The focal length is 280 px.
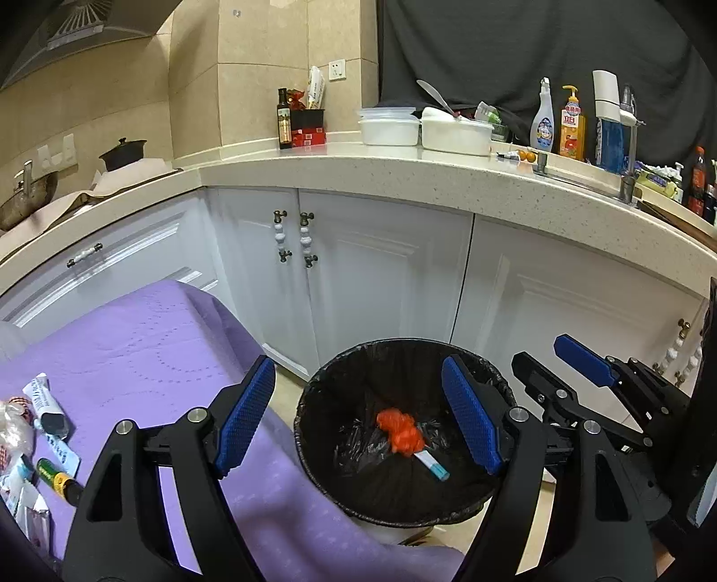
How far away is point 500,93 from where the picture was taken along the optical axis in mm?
645

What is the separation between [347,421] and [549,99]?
1010 mm

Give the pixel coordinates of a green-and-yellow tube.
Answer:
(56, 477)

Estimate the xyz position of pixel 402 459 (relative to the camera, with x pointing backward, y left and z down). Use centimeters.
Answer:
(-36.7, -6.6, 26.5)

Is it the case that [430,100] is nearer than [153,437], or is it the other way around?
[153,437]

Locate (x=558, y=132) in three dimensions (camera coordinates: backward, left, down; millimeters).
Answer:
(-606, -635, -502)

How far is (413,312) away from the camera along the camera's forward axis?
1.654ft

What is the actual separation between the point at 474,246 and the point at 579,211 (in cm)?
16.8

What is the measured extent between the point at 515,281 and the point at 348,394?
0.301 metres

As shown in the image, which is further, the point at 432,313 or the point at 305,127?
the point at 305,127

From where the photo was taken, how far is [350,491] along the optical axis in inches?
11.50

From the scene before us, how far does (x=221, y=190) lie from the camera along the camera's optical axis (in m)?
0.660

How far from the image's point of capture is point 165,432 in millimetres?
64

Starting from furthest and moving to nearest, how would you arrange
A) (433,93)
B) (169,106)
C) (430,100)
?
(169,106) → (430,100) → (433,93)

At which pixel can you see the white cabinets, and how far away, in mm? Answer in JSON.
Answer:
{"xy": [371, 278], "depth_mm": 523}

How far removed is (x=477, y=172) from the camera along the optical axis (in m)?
0.299

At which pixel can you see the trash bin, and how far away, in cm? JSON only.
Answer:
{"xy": [309, 394], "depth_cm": 32.9}

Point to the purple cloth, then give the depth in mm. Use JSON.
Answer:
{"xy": [134, 349], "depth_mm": 210}

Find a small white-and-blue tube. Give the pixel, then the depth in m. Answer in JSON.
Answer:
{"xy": [432, 467], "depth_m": 0.341}

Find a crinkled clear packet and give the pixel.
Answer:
(11, 425)

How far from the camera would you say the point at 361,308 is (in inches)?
22.65

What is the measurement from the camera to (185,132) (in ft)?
2.775

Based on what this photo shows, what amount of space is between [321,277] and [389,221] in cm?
22.4
